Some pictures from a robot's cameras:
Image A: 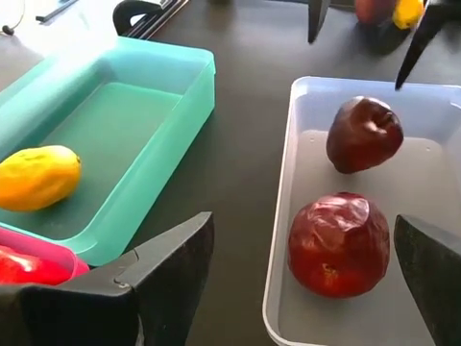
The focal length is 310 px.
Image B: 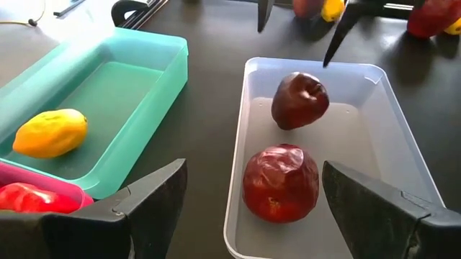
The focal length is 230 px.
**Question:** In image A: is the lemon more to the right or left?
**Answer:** left

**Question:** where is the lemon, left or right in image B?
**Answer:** left

